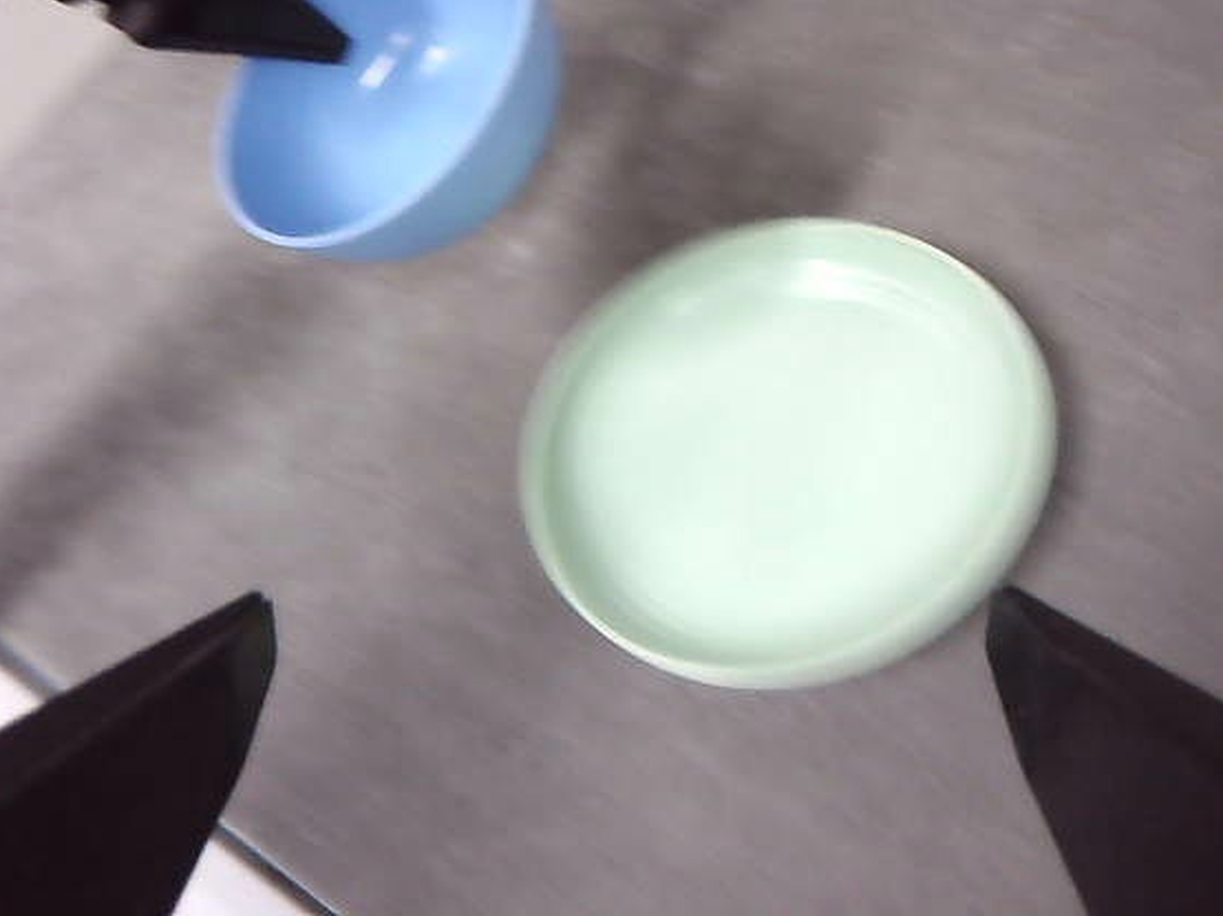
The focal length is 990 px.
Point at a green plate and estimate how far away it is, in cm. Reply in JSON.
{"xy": [787, 462], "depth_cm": 39.6}
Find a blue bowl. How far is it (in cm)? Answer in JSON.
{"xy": [380, 153], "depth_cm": 44.0}
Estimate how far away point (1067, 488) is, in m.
0.360
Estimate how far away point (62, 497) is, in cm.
53.0
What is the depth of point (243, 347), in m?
0.542
